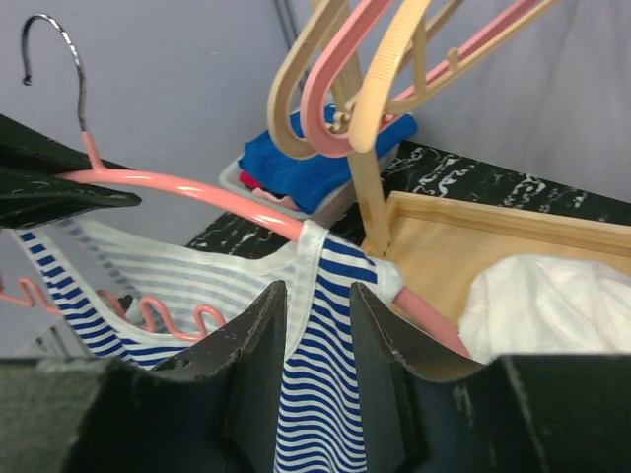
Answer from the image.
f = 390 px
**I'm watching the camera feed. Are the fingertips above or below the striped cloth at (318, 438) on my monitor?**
Above.

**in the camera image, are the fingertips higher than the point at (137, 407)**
Yes.

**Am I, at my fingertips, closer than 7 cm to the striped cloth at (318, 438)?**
No.

